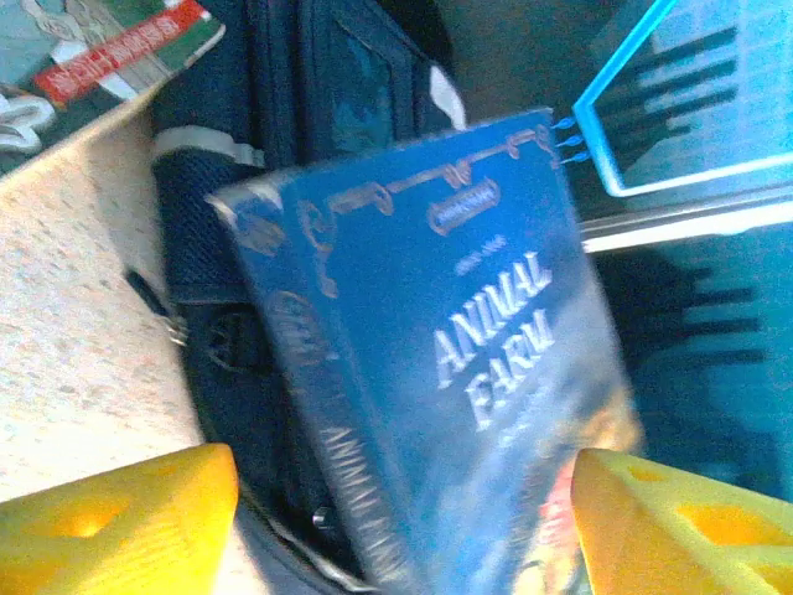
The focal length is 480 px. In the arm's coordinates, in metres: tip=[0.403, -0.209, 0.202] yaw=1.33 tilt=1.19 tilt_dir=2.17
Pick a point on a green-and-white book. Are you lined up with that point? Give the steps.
Green-and-white book: pixel (99, 50)
Spot straight below the gripper: (368, 472)
Gap right in the image ≈ -0.012 m
Gap up in the image ≈ 0.167 m
Image right, in the arm's axes = (cos(yaw), sin(yaw)) = (cos(1.33), sin(1.33)) = (0.238, 0.971)
Image up, in the arm's axes = (-sin(yaw), cos(yaw)) = (-0.971, 0.238)
Move = gap right * image right + gap up * image up = -0.012 * (0.238, 0.971) + 0.167 * (-0.971, 0.238) = (-0.165, 0.028) m
New position = tip + move = (0.403, -0.209) + (-0.165, 0.028) = (0.238, -0.181) m
Distance to move = sqrt((-0.165)^2 + 0.028^2) = 0.167 m
Lined up (within 0.02 m)? 0.167 >= 0.02, so no
